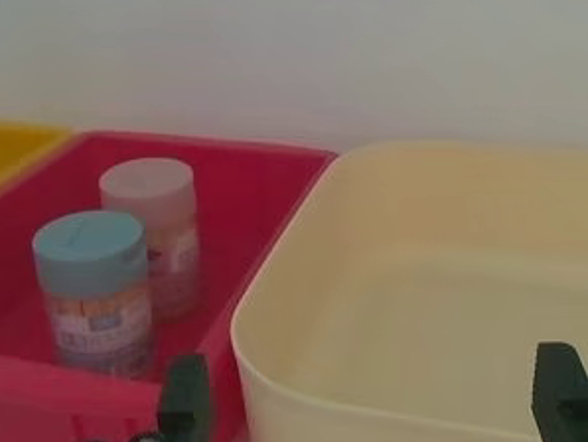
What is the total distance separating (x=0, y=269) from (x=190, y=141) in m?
0.142

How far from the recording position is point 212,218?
0.509 meters

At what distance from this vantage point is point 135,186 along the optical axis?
408 millimetres

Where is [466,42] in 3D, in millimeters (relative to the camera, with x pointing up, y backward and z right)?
(112, -479, 109)

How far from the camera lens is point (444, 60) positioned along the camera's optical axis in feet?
1.605

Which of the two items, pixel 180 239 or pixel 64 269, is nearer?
pixel 64 269

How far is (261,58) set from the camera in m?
0.531

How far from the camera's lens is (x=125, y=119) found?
0.584m

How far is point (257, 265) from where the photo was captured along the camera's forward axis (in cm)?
35.2

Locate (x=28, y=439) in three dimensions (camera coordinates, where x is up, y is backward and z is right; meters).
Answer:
(-0.086, -0.314, -0.104)

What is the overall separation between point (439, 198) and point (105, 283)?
0.219 m

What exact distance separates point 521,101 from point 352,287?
0.162 meters

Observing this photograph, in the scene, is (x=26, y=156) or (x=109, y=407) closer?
(x=109, y=407)

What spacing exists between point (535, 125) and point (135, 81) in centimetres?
28.6

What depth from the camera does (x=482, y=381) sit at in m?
0.386

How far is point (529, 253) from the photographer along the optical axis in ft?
1.546

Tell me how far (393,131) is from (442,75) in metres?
0.052

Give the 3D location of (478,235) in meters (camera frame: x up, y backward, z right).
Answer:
(-0.009, -0.477, 0.115)

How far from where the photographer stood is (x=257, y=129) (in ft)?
1.824

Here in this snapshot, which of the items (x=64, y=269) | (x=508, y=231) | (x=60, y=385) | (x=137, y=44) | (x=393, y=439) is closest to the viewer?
(x=393, y=439)

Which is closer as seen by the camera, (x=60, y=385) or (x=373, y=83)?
(x=60, y=385)

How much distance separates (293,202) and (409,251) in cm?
7.9

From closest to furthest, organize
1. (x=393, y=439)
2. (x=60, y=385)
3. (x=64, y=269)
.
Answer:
1. (x=393, y=439)
2. (x=60, y=385)
3. (x=64, y=269)
